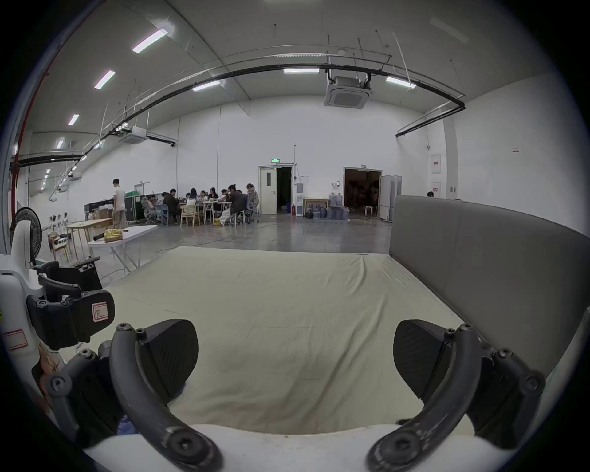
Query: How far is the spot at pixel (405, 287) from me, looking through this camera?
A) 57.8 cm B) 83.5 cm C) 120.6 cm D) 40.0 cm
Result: B
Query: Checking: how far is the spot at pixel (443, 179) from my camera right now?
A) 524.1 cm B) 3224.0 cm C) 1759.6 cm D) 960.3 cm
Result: A
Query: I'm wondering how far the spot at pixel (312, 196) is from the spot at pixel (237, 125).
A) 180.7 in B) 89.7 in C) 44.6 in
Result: A
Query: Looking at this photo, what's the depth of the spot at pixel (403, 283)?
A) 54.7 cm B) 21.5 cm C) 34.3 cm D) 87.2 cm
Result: D
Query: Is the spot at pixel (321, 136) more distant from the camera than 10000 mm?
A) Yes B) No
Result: B
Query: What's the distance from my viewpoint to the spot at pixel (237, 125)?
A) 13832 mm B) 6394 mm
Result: B
